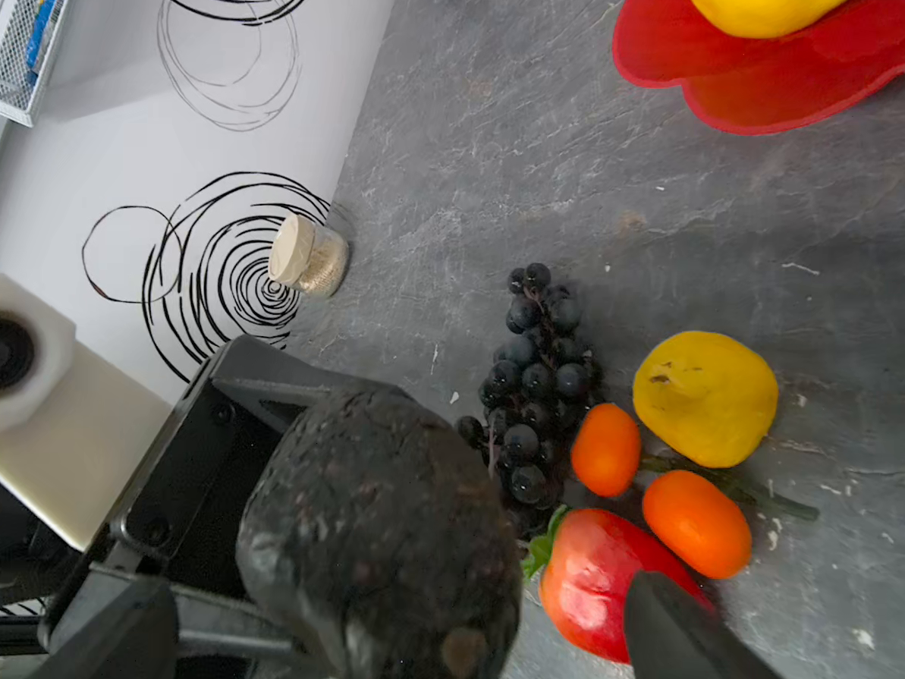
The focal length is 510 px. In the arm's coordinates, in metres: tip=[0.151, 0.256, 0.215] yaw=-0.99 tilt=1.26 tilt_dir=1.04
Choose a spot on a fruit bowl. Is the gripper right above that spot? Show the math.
Fruit bowl: at (756, 86)
Where the gripper would land: (392, 599)
Gap right in the picture ≈ 0.063 m
Gap up in the picture ≈ 0.214 m
Picture right, in the arm's axes = (cos(yaw), sin(yaw)) = (cos(-0.99), sin(-0.99)) = (0.549, -0.836)
Picture up, in the arm's axes = (-sin(yaw), cos(yaw)) = (0.836, 0.549)
Move = gap right × picture right + gap up × picture up = 0.063 × (0.549, -0.836) + 0.214 × (0.836, 0.549) = (0.213, 0.065) m
Target = tip + move = (0.151, 0.256) + (0.213, 0.065) = (0.364, 0.321) m
Length of the move = √(0.213² + 0.065²) = 0.223 m
Lined up (within 0.02 m)? 0.223 ≥ 0.02, so no
